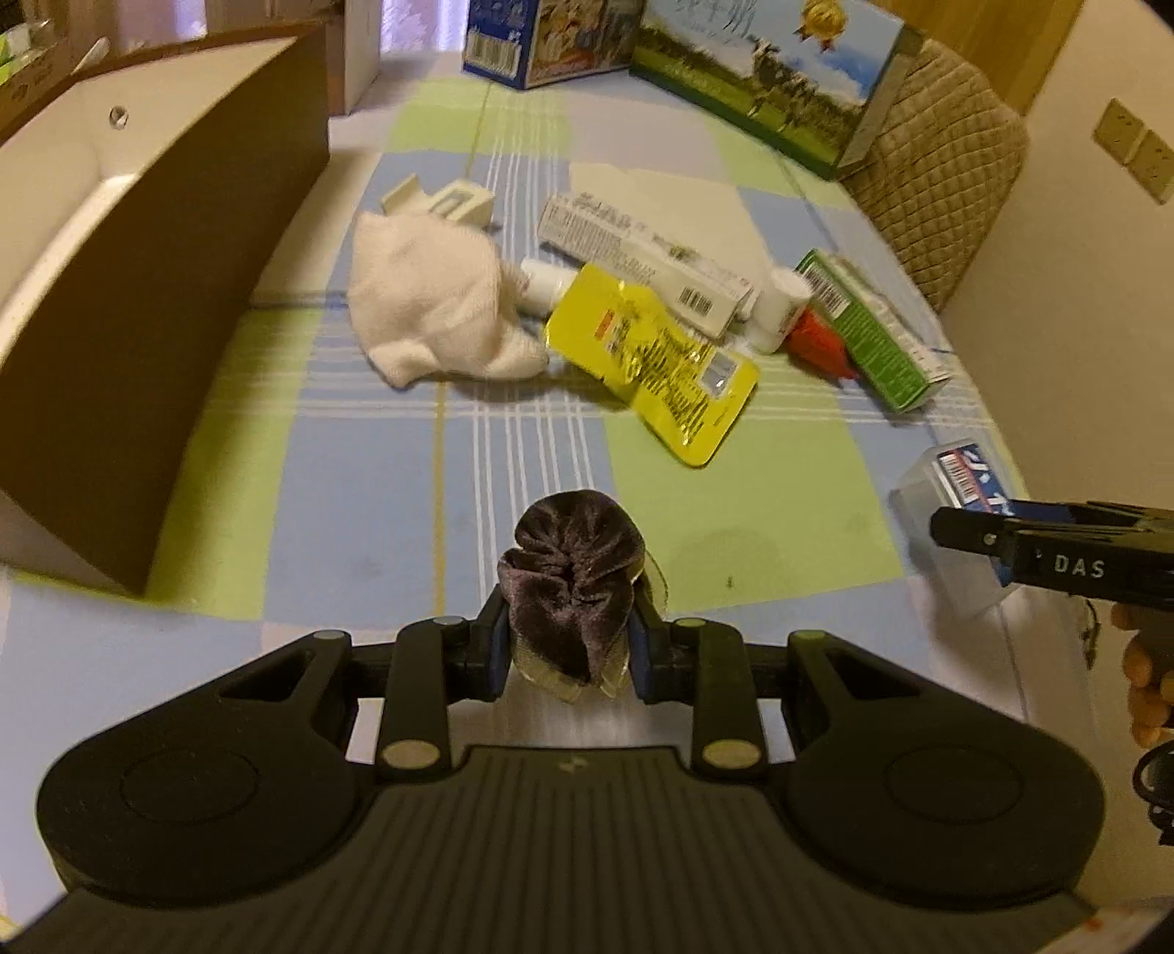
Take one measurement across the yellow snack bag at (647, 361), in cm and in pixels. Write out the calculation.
Real span ≈ 10.2 cm
Opposite edges: (561, 300), (733, 422)
Span in pixels = √((733 - 561)² + (422 - 300)²) = 211 px
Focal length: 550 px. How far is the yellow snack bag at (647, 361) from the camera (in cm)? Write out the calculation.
Distance from the camera = focal length · real span / span in pixels = 550 · 10.2 / 211 = 26.6 cm
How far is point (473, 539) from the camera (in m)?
0.215
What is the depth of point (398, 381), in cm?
24.3
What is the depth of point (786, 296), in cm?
27.4
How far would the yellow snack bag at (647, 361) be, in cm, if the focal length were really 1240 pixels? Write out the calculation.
Distance from the camera = focal length · real span / span in pixels = 1240 · 10.2 / 211 = 59.9 cm
